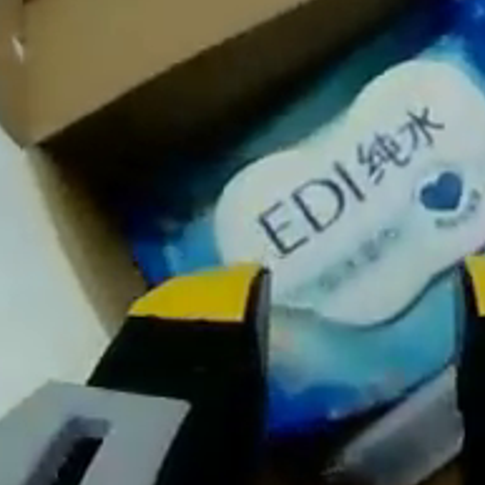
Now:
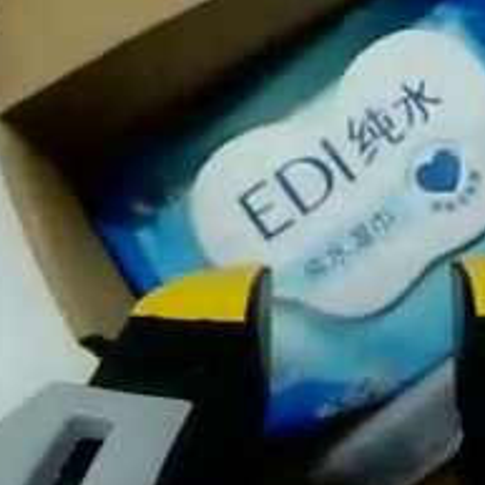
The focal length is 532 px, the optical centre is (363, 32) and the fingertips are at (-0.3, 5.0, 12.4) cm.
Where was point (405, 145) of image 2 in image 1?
[410, 167]
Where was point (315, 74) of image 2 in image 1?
[327, 102]
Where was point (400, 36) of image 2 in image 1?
[406, 66]
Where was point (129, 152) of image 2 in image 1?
[154, 175]
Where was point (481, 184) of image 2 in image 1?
[481, 203]
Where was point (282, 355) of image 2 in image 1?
[293, 360]
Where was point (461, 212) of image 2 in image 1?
[462, 228]
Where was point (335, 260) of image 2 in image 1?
[346, 273]
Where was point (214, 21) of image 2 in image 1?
[235, 53]
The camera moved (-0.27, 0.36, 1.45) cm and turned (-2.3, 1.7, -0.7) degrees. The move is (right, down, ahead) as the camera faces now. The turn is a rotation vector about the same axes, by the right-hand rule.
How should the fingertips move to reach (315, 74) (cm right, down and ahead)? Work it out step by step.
In image 1: (327, 102)
Lens distortion: small
Without the rotation = (327, 102) rotated by (2.3, -1.7, 0.7) degrees = (311, 80)
Shift in y = 80 - 74 = 6 px, too small to triangulate
Estimated depth: about 17.9 cm
Right of the camera = (x - centre x) * depth / focal length = (315 - 363) * 17.9 / 532 = -1.6 cm
Down from the camera = (y - centre y) * depth / focal length = (74 - 32) * 17.9 / 532 = 1.4 cm
From the fingertips = (right, down, depth) - fingertips = (-1.6, 1.4, 17.9) - (-0.3, 5.0, 12.4) = (-1.3, -3.6, 5.5) cm
Between the fingers? no
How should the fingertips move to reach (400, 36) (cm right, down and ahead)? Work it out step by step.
In image 1: (406, 66)
Lens distortion: small
Without the rotation = (406, 66) rotated by (2.3, -1.7, 0.7) degrees = (390, 45)
Shift in x = 390 - 400 = -10 px
Pixels from centre = 390 - 363 = 27 px
Depth = (focal length * move right - pixels from centre * move ahead) / shift = (532 * (-0.27) - 27 * 1.45) / (-10) = (-143.64 - 39.15) / (-10) = -182.79 / (-10) = 18.3 cm
Right of the camera = (x - centre x) * depth / focal length = (400 - 363) * 18.3 / 532 = 1.3 cm
Down from the camera = (y - centre y) * depth / focal length = (36 - 32) * 18.3 / 532 = 0.1 cm
From the fingertips = (right, down, depth) - fingertips = (1.3, 0.1, 18.3) - (-0.3, 5.0, 12.4) = (1.6, -4.9, 5.9) cm
Between the fingers? no
